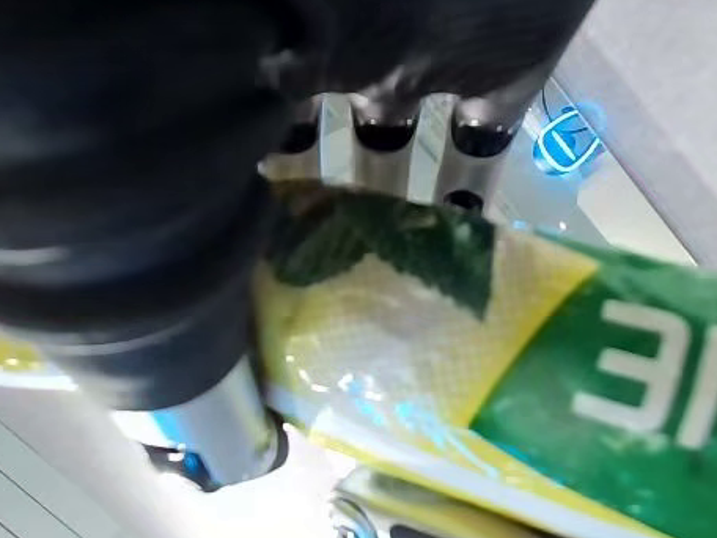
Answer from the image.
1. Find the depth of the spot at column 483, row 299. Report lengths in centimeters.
8.2 cm
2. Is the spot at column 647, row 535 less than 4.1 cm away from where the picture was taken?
no
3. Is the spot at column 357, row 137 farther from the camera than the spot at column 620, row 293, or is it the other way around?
the spot at column 357, row 137
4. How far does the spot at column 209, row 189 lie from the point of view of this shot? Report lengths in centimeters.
6.1 cm
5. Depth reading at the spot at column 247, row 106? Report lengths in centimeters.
6.2 cm
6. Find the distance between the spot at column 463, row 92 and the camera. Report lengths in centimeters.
10.5 cm
